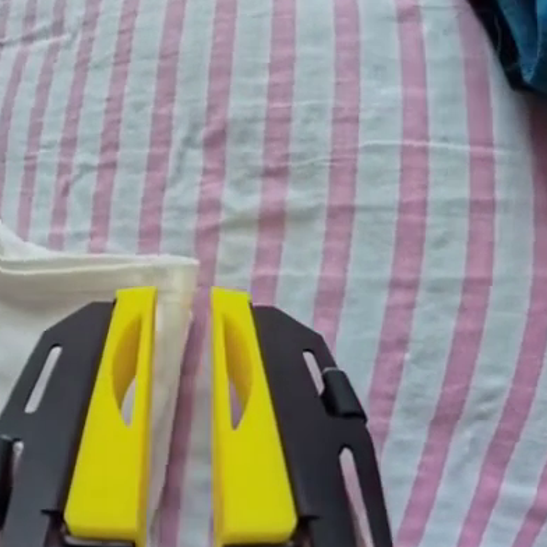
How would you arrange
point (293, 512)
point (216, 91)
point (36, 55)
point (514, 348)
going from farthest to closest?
1. point (36, 55)
2. point (216, 91)
3. point (514, 348)
4. point (293, 512)

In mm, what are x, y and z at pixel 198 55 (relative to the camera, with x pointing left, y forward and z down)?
(37, 202, -125)

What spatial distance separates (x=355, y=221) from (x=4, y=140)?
0.800ft

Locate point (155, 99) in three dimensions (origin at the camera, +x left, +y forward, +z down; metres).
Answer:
(0.064, 0.207, -0.102)

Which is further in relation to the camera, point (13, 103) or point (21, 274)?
point (13, 103)

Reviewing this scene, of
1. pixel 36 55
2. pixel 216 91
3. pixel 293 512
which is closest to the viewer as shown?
pixel 293 512

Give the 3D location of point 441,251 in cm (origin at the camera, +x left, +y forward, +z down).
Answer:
(-7.8, 17.7, -1.0)

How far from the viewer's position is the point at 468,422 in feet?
0.562

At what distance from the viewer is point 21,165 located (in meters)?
0.225

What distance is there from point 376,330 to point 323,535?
13.2 cm

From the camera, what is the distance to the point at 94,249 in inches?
8.34

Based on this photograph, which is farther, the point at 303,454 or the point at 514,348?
the point at 514,348

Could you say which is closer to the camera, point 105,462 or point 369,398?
point 105,462

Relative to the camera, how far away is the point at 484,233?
17.3 centimetres

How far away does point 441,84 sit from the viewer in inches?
7.03

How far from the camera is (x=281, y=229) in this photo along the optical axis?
0.194m

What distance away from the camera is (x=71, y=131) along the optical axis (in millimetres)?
218

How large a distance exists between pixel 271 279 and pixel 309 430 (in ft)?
0.400

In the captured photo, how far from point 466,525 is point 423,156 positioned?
0.183 metres

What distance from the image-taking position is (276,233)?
195 mm

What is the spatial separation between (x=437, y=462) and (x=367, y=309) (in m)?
0.084

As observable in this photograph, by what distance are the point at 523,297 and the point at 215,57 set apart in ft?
0.650

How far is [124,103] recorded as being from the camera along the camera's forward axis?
210 millimetres
